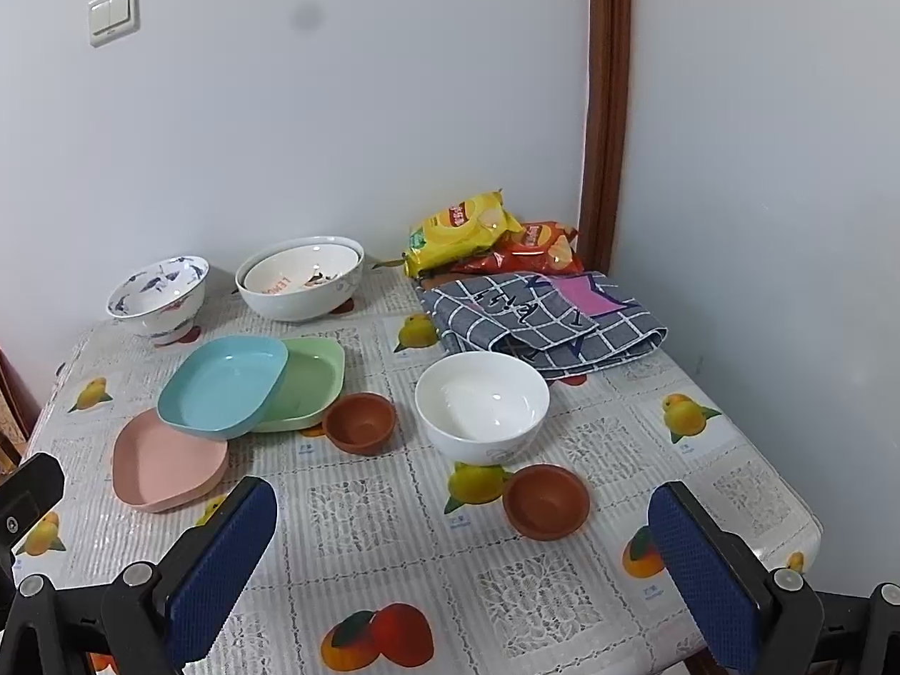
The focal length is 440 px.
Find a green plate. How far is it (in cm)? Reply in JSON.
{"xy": [313, 374], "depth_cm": 49.7}
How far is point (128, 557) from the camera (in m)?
0.29
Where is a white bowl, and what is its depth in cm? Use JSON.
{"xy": [480, 403], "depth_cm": 44.4}
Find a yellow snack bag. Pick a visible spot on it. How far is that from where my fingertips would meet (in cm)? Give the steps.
Where the fingertips would meet: pixel (467, 478), depth ≈ 12.9 cm
Yellow snack bag: pixel (463, 229), depth ≈ 62.8 cm
Forward = object depth - fingertip depth = 62.8 - 12.9 = 49.9 cm
Right of the fingertips ≈ -0.1 cm
Down from the fingertips ≈ -22.3 cm
Distance = sqrt(forward^2 + right^2 + down^2) = sqrt(49.9^2 + (-0.1)^2 + (-22.3)^2) = 54.7 cm
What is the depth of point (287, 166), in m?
0.60
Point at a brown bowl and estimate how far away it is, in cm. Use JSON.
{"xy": [543, 496], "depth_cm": 35.4}
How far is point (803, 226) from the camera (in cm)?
39.2
